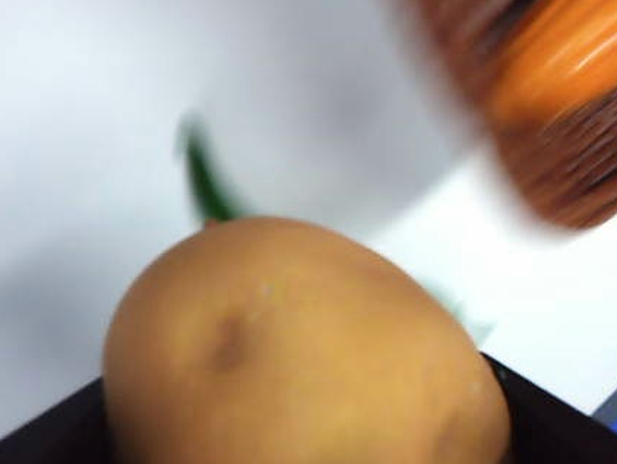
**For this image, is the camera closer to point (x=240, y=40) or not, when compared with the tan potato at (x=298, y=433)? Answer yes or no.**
No.

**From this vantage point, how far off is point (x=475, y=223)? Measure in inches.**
Roughly 13.5 in.

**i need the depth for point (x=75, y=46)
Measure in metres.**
Roughly 0.307 m.

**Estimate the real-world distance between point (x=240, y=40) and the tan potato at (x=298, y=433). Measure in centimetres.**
Roughly 27.1 cm.

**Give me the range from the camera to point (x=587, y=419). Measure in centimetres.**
Roughly 10.2 cm.

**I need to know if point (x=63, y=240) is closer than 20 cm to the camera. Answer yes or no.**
No.

